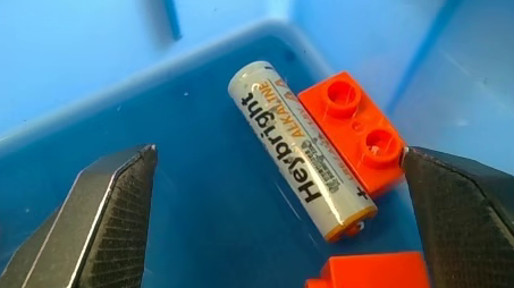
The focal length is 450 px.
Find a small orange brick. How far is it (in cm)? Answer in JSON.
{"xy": [353, 132], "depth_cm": 11.5}
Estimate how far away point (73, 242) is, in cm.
6.3
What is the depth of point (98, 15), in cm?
11.1
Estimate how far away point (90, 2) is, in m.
0.107
